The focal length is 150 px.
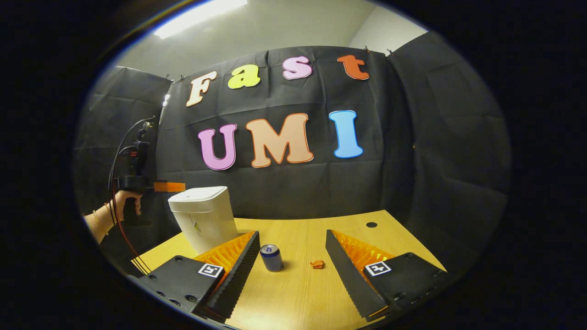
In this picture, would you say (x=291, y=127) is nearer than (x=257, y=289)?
No

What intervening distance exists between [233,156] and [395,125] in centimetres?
98.9

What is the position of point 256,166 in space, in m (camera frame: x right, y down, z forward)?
(-0.177, -0.090, 0.833)

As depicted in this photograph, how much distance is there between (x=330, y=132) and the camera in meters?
0.737

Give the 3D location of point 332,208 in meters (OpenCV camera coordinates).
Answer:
(0.249, 0.181, 0.807)

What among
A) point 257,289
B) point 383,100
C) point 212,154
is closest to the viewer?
point 257,289

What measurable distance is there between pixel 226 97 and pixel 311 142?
652 mm

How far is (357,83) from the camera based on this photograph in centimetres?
65.0

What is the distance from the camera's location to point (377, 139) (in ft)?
2.285

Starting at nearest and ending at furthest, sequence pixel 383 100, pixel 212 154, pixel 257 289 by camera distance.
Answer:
pixel 257 289 < pixel 383 100 < pixel 212 154

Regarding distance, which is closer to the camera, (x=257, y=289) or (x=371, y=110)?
(x=257, y=289)

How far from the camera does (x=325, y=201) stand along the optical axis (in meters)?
0.807

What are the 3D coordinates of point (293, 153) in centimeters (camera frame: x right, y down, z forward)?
(2.9, -15.9, 78.9)

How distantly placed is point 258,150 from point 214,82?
0.730 metres

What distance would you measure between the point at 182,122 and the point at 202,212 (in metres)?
0.875

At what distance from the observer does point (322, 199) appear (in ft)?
2.648

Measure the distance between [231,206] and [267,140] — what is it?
0.513 m

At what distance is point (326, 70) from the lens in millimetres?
665

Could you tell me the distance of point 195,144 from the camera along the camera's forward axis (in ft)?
2.869

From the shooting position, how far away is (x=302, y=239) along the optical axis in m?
0.599

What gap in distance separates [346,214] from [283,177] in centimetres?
43.5

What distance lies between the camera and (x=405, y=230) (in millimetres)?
479

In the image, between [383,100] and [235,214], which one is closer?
[383,100]
